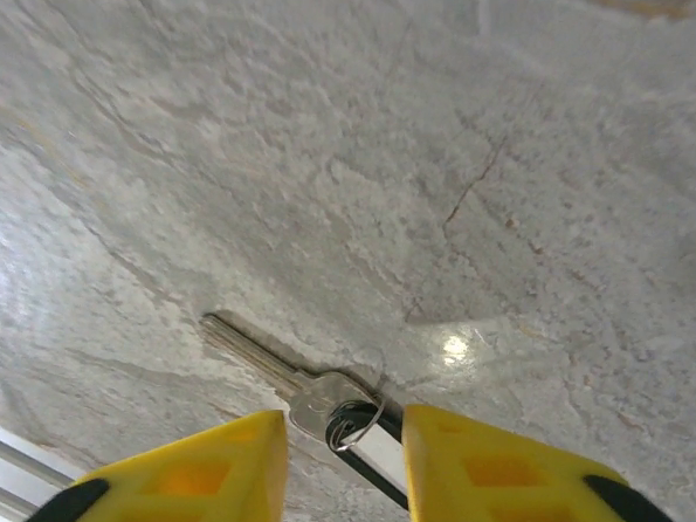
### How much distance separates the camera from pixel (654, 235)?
~8.9 cm

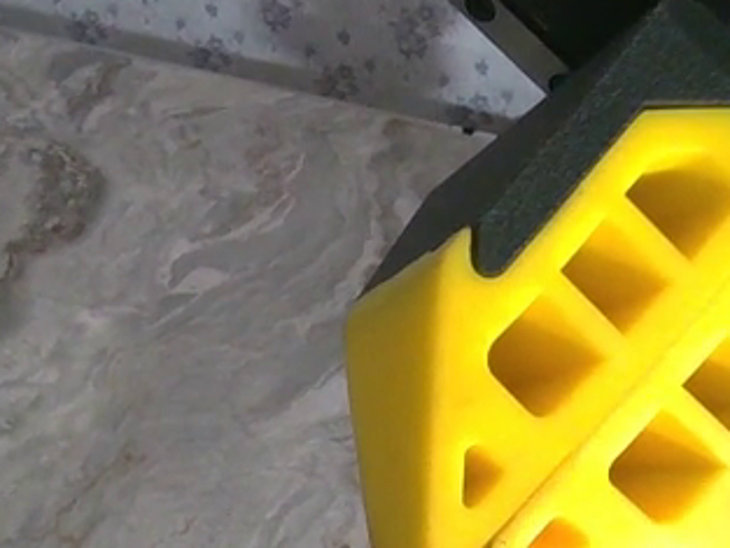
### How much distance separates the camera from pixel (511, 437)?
~9.9 cm

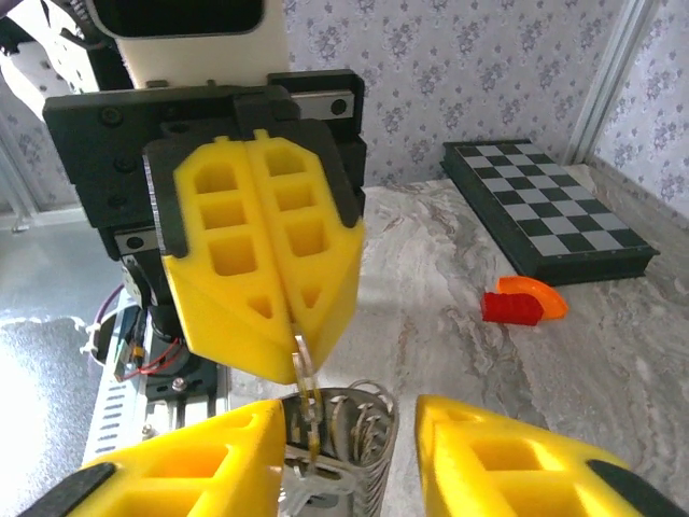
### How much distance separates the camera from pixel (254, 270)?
~10.6 cm

